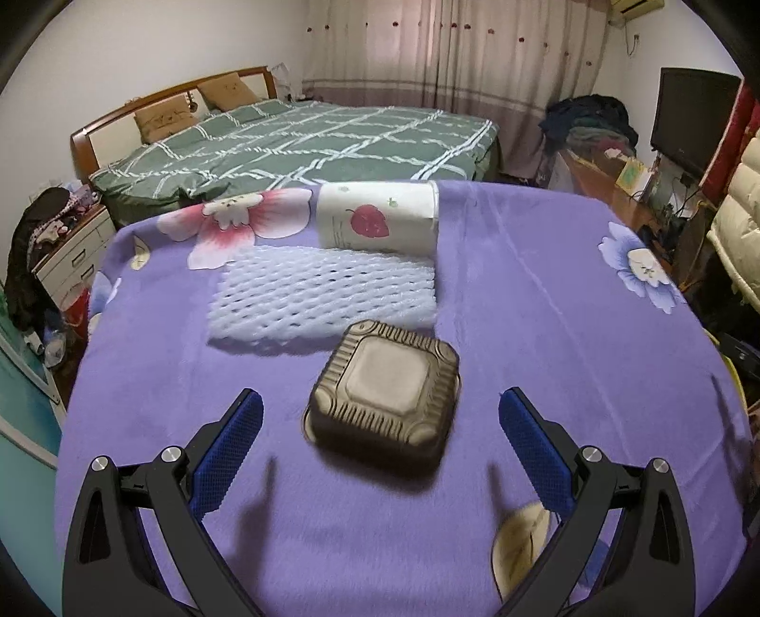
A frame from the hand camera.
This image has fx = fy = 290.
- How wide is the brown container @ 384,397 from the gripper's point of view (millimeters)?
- 60 millimeters
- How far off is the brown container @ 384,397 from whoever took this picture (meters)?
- 0.118 meters
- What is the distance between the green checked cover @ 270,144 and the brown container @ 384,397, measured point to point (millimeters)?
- 1346 millimeters
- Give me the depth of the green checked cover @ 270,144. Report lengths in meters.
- 1.093 meters
